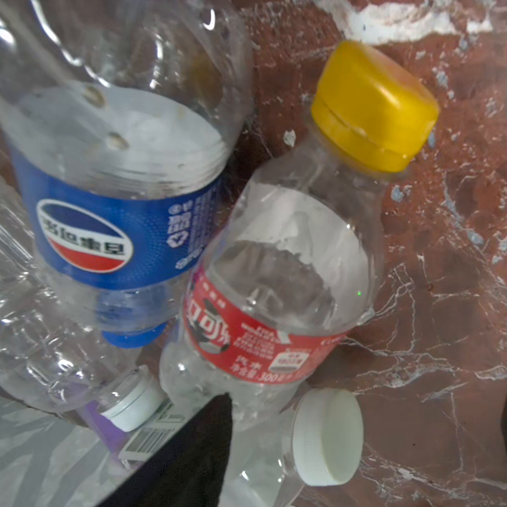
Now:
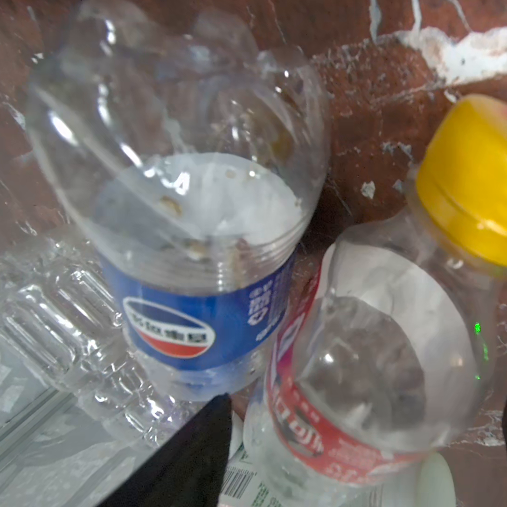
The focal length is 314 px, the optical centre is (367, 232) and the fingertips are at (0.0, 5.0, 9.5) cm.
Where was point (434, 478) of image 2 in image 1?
[343, 409]
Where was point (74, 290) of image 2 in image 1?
out of view
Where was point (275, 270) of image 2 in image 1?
[197, 190]
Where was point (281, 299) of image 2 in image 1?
[203, 232]
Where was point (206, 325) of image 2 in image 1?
[124, 234]
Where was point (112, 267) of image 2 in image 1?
[27, 164]
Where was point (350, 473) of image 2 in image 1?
[255, 367]
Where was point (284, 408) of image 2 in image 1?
[196, 308]
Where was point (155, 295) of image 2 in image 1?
[72, 196]
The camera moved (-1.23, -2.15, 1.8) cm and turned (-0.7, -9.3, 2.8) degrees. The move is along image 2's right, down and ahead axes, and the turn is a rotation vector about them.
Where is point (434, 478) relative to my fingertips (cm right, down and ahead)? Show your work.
Match in image 1: (343, 409)
Lens distortion: small
With the camera's turn undone = (343, 409) rotated by (0.7, 9.3, -2.8) degrees = (403, 404)
Shift in y = 404 − 478 = -74 px
Pixels from centre = 404 − 232 = 172 px
Depth = (focal length × move down − pixels from centre × move ahead) / shift = (314 × (-2.15) − 172 × 1.8) / (-74) = (-675.1 − 309.6) / (-74) = -984.7 / (-74) = 13.3 cm
Right of the camera ≈ 2.9 cm
Down from the camera ≈ 9.8 cm
From the fingertips = (right, down, depth) − fingertips = (2.9, 9.8, 13.3) − (0.0, 5.0, 9.5) = (2.9, 4.8, 3.8) cm
Is that point where the fingertips would close? no
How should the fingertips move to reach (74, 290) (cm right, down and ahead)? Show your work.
Match in image 1: out of view, so can't triangulate
Depth ≈ 15.9 cm
Right of the camera ≈ -14.9 cm
Down from the camera ≈ 2.8 cm
From the fingertips = (right, down, depth) − fingertips = (-14.9, 2.8, 15.9) − (0.0, 5.0, 9.5) = (-14.9, -2.2, 6.4) cm
Is that point where the fingertips would close? no
